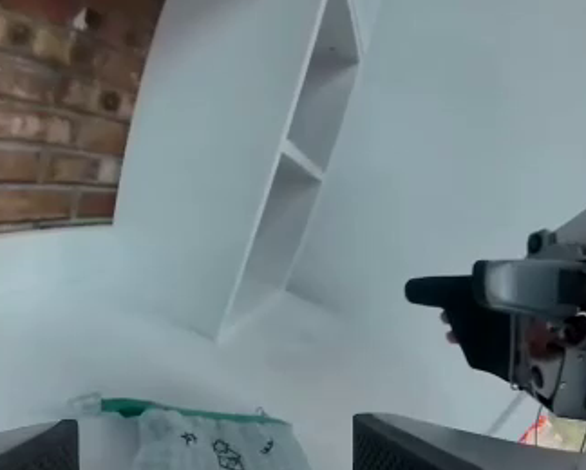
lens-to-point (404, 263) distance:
60 cm
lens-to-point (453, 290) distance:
25 cm
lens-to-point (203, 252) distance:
32 cm
